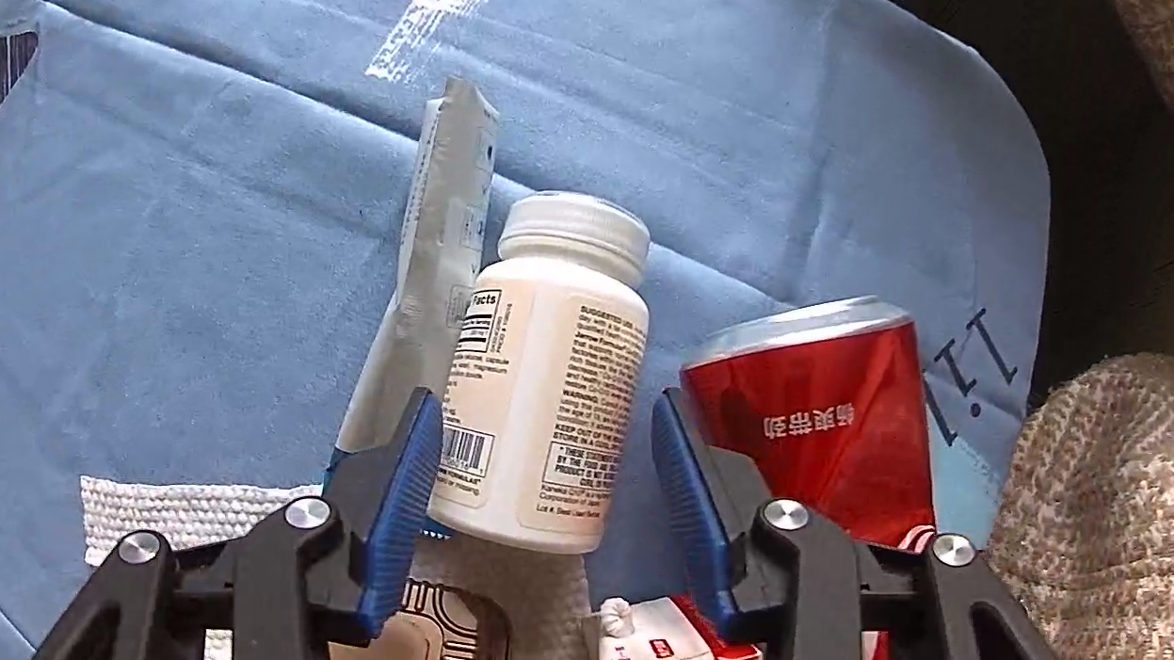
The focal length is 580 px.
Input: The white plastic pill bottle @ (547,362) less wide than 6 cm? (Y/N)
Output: Y
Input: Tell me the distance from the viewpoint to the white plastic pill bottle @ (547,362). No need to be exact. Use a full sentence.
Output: The white plastic pill bottle @ (547,362) has a depth from the camera of 12 cm.
